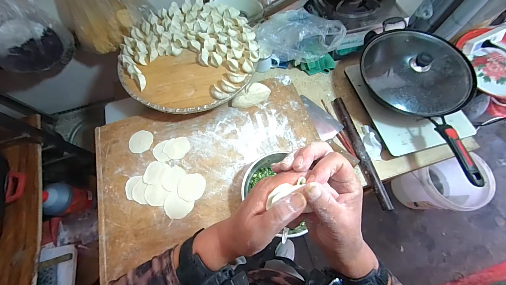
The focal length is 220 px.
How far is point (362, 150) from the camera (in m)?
0.68
